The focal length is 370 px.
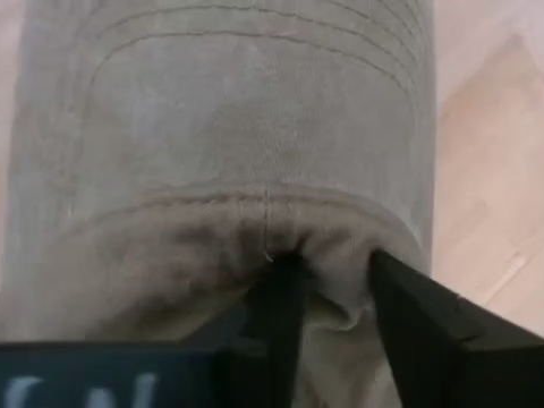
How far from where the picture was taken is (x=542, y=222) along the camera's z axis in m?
0.171

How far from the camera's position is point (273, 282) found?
0.273 ft

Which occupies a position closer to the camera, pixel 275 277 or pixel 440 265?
pixel 275 277

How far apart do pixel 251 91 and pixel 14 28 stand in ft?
0.266

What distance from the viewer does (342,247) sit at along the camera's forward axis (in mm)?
98

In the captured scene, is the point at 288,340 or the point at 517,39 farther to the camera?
the point at 517,39

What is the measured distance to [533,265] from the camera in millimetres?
177

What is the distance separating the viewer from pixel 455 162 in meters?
0.155

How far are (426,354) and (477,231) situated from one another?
12.4cm

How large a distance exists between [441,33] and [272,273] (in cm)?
12.0

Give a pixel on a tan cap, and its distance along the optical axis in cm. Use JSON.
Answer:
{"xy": [223, 125], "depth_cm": 9.8}

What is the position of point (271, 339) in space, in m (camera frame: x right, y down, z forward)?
(0.000, 0.022, 0.061)

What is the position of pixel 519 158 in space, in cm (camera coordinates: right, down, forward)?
(11.5, -2.1, 16.0)

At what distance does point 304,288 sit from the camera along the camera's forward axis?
0.312ft

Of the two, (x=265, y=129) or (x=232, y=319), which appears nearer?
(x=232, y=319)

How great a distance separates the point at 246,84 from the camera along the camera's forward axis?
0.324 ft

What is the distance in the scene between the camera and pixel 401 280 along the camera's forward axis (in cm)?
8.0
